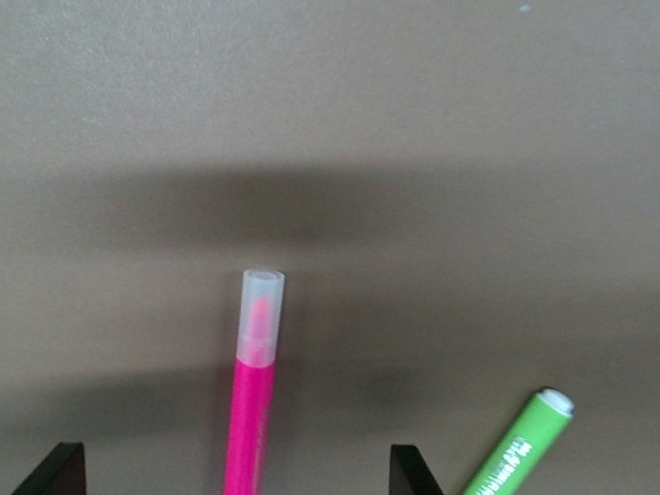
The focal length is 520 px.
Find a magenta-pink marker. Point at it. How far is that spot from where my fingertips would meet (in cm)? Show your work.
Where the fingertips would meet: pixel (239, 456), depth ~ 16.4 cm
Magenta-pink marker: pixel (250, 430), depth ~ 20.9 cm
Forward = object depth - fingertip depth = 20.9 - 16.4 = 4.5 cm
Right of the fingertips ~ 0.2 cm
Down from the fingertips ~ 0.6 cm
Straight-line distance = sqrt(forward**2 + right**2 + down**2) = sqrt(4.5**2 + 0.2**2 + 0.6**2) = 4.5 cm
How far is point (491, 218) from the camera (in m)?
0.202
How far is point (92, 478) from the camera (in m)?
0.220
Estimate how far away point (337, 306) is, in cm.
20.7
